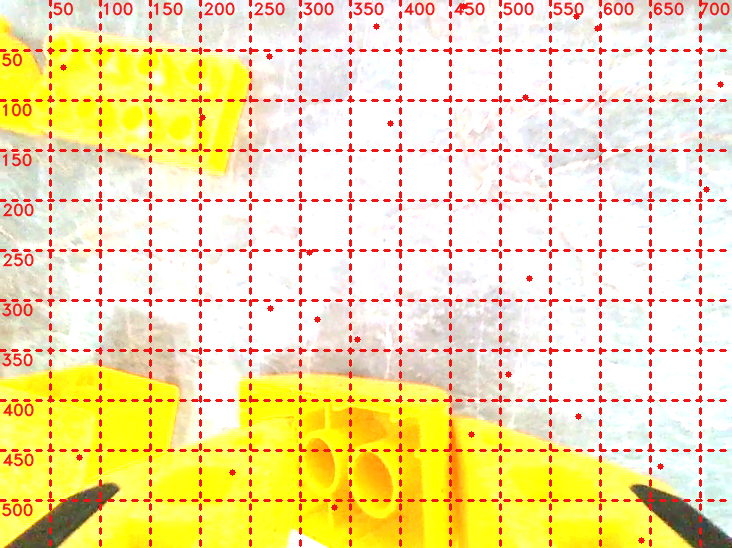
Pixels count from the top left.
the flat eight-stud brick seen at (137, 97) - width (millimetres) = 31
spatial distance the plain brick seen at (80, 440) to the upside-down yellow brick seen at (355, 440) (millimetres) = 62
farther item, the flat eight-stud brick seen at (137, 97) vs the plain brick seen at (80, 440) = flat eight-stud brick
